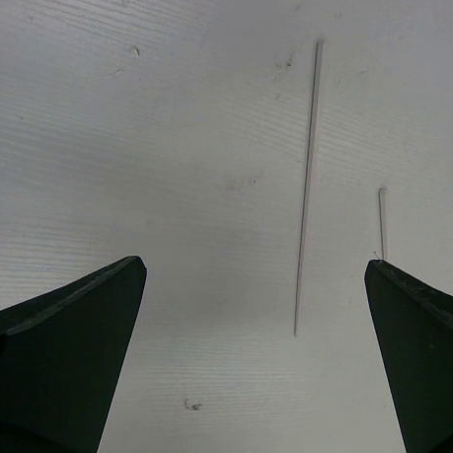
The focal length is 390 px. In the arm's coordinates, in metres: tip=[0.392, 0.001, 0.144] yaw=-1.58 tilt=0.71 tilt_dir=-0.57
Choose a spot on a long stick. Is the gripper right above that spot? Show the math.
Long stick: pixel (316, 105)
Spot straight below the gripper: (185, 198)
Gap right in the image ~ 0.094 m
Gap up in the image ~ 0.059 m
Image right, in the arm's axes = (cos(yaw), sin(yaw)) = (cos(-1.58), sin(-1.58)) = (-0.009, -1.000)
Image up, in the arm's axes = (-sin(yaw), cos(yaw)) = (1.000, -0.009)
Move = gap right * image right + gap up * image up = 0.094 * (-0.009, -1.000) + 0.059 * (1.000, -0.009) = (0.058, -0.095) m
New position = tip + move = (0.392, 0.001) + (0.058, -0.095) = (0.450, -0.094) m
Length of the move = sqrt(0.058**2 + (-0.095)**2) = 0.111 m
Lined up (within 0.02 m)? 0.111 >= 0.02, so no
